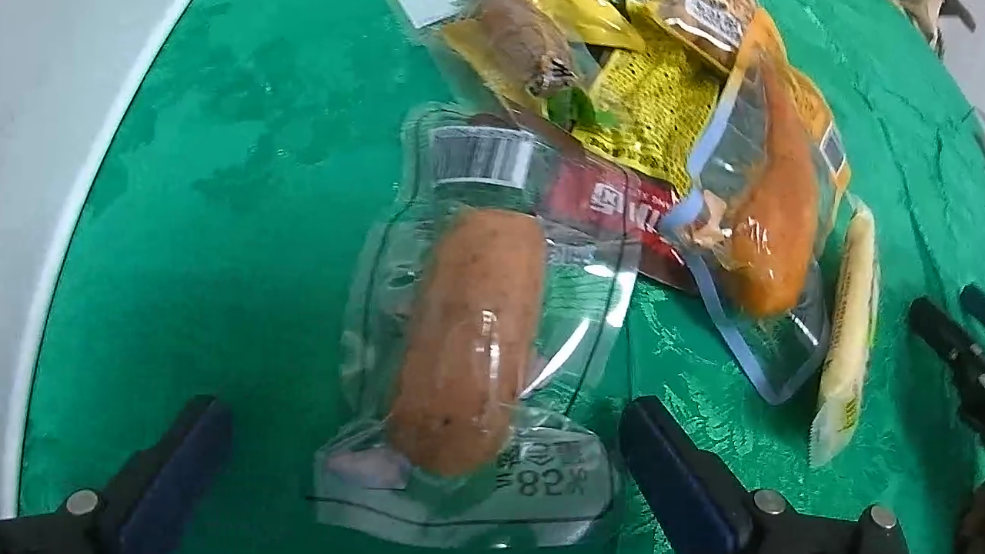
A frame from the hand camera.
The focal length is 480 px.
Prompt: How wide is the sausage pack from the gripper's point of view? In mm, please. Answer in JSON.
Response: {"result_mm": 72}

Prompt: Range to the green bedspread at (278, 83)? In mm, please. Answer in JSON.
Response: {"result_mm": 161}

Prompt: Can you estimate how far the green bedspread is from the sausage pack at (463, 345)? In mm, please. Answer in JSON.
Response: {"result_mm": 122}

